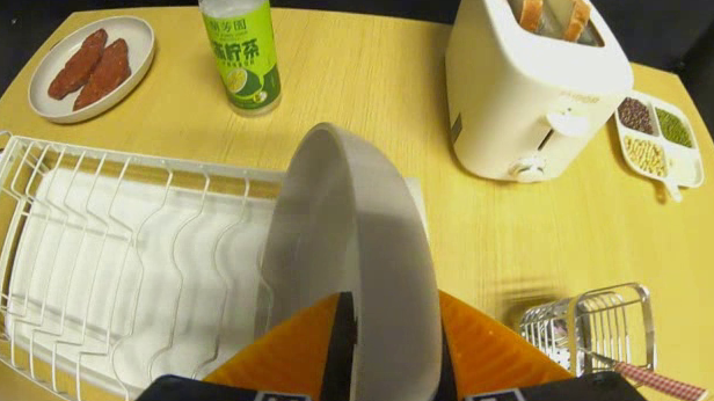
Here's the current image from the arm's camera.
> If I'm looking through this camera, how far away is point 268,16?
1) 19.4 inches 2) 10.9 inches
2) 10.9 inches
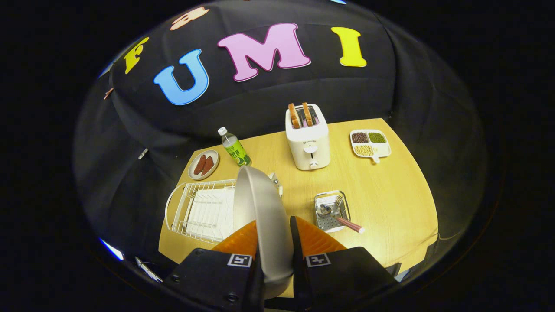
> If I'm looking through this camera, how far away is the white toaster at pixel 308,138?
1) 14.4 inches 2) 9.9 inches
1) 14.4 inches
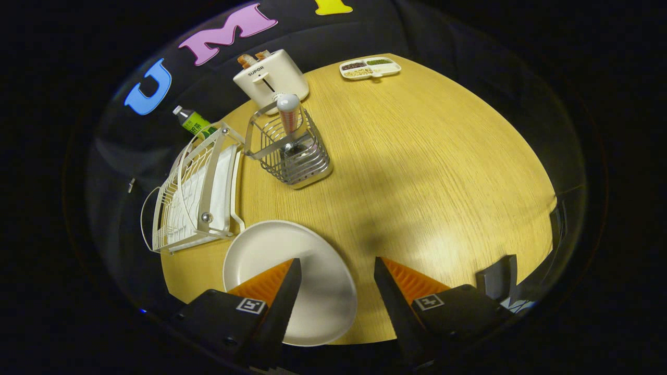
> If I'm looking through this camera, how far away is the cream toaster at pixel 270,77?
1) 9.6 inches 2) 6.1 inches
1) 9.6 inches
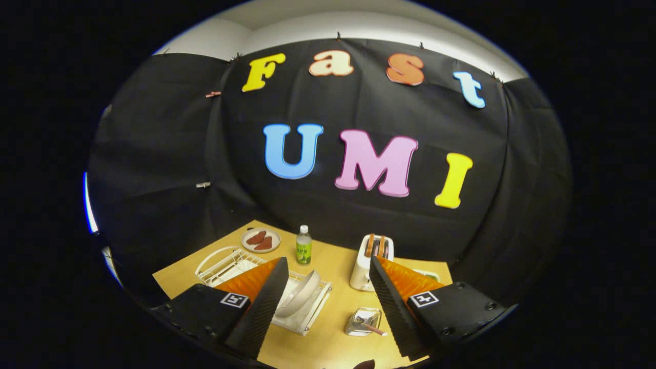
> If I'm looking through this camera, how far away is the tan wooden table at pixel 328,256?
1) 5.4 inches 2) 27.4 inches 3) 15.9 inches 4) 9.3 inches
2) 27.4 inches
